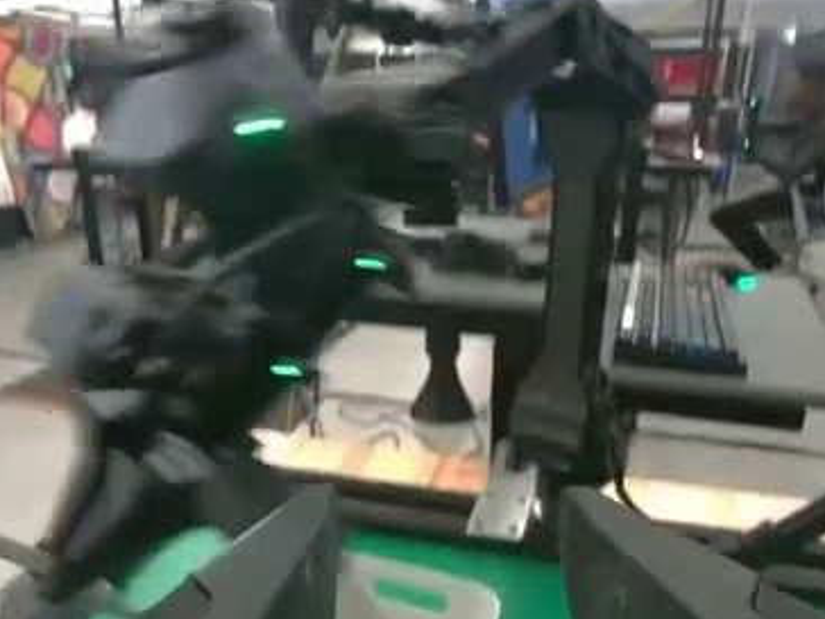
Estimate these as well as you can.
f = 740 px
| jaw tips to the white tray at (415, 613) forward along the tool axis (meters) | 0.33 |
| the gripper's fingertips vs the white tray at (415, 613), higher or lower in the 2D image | higher |
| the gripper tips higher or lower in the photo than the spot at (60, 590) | higher |
